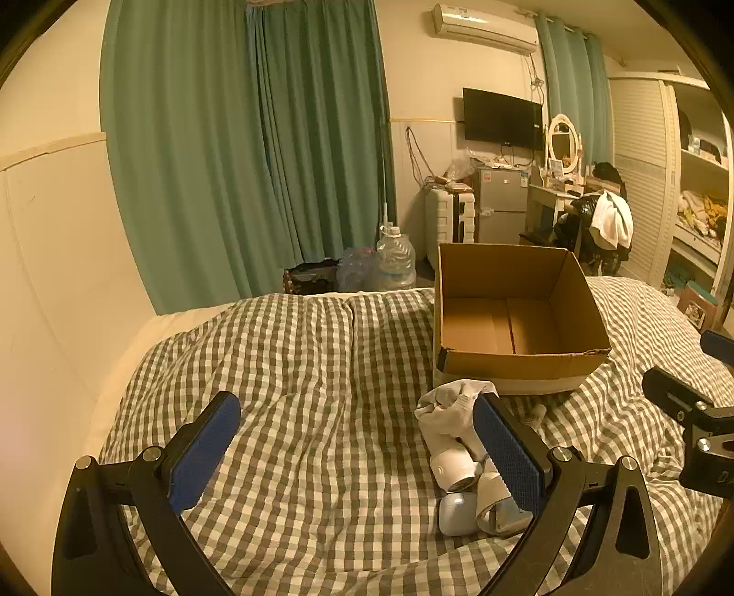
the surface at column 501, row 369 z distance from camera:
27.0 centimeters
the surface at column 238, row 123 depth estimate:
128.4 centimeters
the surface at column 475, row 232 vs the surface at column 504, row 519 nearer camera:
The surface at column 504, row 519
